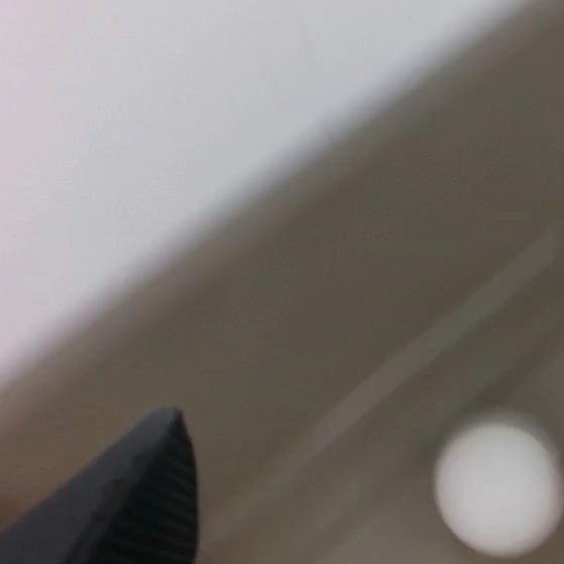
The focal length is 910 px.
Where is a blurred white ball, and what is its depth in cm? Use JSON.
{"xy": [497, 485], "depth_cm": 27.8}
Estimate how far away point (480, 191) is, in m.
0.325
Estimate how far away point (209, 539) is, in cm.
29.3
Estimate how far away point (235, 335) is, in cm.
28.5
